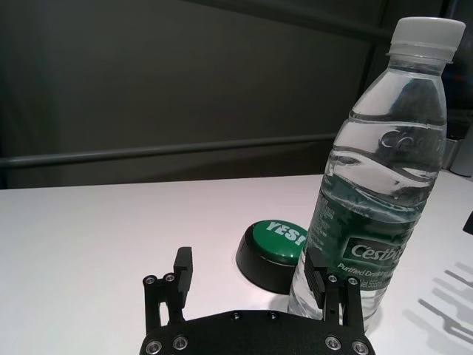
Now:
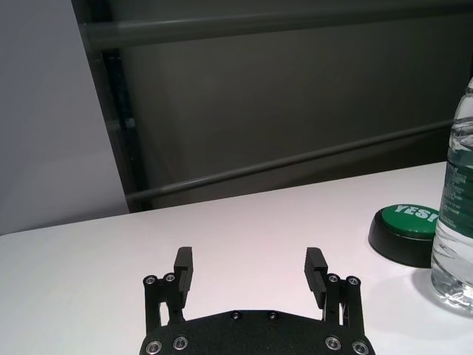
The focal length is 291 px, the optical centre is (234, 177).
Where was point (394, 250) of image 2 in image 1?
[258, 273]
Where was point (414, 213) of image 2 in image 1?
[284, 233]
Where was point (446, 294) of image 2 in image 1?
hidden
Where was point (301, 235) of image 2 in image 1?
[165, 244]
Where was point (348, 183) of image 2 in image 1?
[233, 186]
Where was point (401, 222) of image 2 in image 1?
[270, 243]
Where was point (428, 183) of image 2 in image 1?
[306, 197]
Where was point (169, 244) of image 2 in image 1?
out of view
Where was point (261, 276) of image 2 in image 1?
[97, 298]
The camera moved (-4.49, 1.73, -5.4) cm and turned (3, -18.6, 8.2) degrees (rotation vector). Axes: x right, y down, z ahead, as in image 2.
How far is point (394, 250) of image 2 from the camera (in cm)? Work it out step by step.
Same point in image 1: (258, 273)
Lens distortion: small
Corrected for the turn = (258, 273) rotated by (-3, 18.6, -8.2) degrees = (378, 288)
Parallax in y = 288 - 250 = 38 px
Pixels from centre = 288 - 177 = 111 px
Depth = (focal length · move down - pixels from centre · move ahead) / parallax = (291 · 1.73 - 111 · (-5.4)) / 38 = (503.43 - (-599.4)) / 38 = 1102.83 / 38 = 29.0 cm
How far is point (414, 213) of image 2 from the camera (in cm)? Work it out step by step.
Same point in image 1: (284, 233)
Lens distortion: small
Corrected for the turn = (284, 233) rotated by (-3, 18.6, -8.2) degrees = (402, 241)
Parallax in y = 241 - 213 = 28 px
Pixels from centre = 241 - 177 = 64 px
Depth = (focal length · move down - pixels from centre · move ahead) / parallax = (291 · 1.73 - 64 · (-5.4)) / 28 = (503.43 - (-345.6)) / 28 = 849.03 / 28 = 30.3 cm
